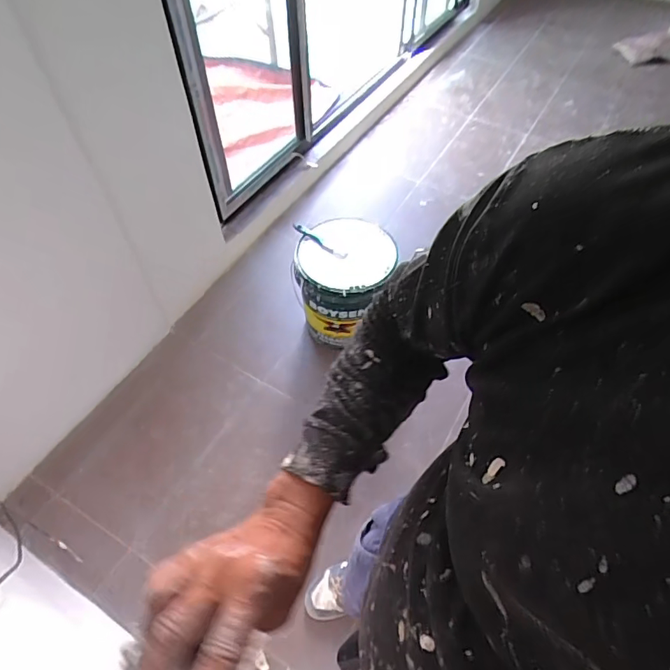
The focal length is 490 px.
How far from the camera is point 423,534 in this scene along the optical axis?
35.3 cm

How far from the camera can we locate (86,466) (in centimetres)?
155.1

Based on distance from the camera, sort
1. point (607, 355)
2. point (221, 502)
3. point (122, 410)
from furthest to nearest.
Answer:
point (122, 410) → point (221, 502) → point (607, 355)

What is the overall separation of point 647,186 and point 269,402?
5.186 ft

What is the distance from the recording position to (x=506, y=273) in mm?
232

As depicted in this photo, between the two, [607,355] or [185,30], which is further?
[185,30]

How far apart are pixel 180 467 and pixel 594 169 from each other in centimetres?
168.4

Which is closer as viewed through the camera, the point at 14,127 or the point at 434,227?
the point at 14,127

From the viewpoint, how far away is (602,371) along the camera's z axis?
0.635 ft

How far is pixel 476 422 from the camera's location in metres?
0.261

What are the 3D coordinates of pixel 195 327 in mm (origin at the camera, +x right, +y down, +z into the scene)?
(-536, -31, 1883)

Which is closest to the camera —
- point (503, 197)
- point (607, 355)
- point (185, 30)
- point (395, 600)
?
point (607, 355)

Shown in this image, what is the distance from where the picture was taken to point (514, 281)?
0.230 meters

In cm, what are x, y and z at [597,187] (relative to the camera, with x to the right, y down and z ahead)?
(10.3, -5.8, 19.4)

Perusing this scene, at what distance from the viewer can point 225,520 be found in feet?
4.844

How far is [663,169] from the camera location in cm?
18.0

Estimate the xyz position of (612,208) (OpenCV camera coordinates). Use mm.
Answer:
(105, -48, 186)

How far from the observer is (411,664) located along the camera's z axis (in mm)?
308

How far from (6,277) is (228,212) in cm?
83.1

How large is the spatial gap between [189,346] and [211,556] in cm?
157.3

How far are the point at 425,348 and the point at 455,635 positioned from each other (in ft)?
0.664

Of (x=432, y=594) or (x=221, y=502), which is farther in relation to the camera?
(x=221, y=502)

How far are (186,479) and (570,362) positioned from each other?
147.9 centimetres
